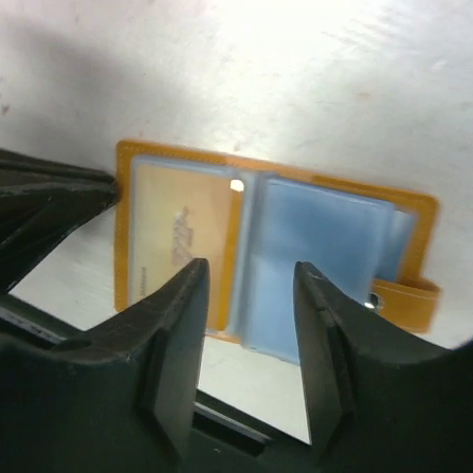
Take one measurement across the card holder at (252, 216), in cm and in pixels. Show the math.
Real size ≈ 17.0 cm
Edges: (117, 228), (439, 294)
Apparent size = sqrt((439 - 117)^2 + (294 - 228)^2) = 329 px
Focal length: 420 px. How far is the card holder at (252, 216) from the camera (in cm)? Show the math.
Depth = focal length * real size / apparent size = 420 * 17.0 / 329 = 21.7 cm
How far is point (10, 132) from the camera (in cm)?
22.6
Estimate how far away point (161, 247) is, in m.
0.228
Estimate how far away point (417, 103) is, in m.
0.179
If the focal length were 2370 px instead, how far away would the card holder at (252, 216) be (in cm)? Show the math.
Depth = focal length * real size / apparent size = 2370 * 17.0 / 329 = 122.5 cm
